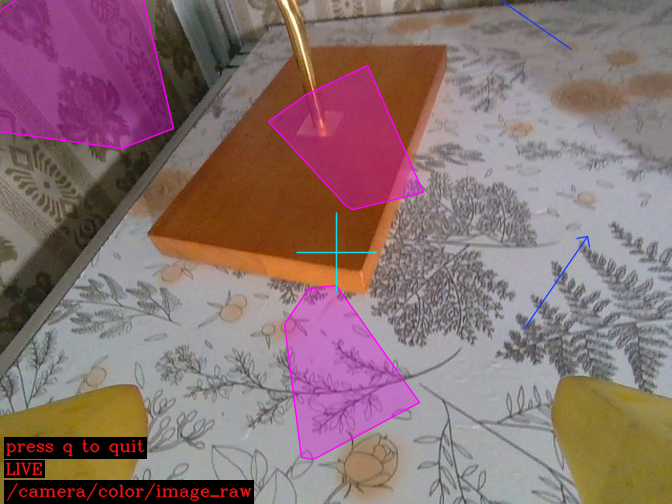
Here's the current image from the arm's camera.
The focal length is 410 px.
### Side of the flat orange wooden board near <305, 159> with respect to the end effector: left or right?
Left

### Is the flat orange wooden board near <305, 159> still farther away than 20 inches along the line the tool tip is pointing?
No

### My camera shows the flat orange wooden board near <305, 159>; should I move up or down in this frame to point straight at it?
Up

